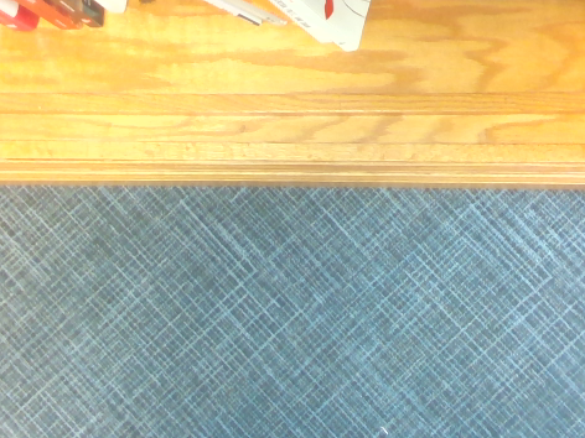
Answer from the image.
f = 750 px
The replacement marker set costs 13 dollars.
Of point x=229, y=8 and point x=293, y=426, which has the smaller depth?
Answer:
point x=229, y=8
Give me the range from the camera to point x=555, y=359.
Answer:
37.9 inches
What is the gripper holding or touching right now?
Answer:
Nothing that can be seen.
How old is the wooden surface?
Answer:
Can't tell from the photo.
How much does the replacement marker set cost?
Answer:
13 dollars
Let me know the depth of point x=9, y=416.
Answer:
36.6 inches
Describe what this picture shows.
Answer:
A light wooden surface with a few partly visible items along the top edge sits above a blue-grey area with a crosshatched pattern.
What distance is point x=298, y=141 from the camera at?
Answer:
33.3 inches
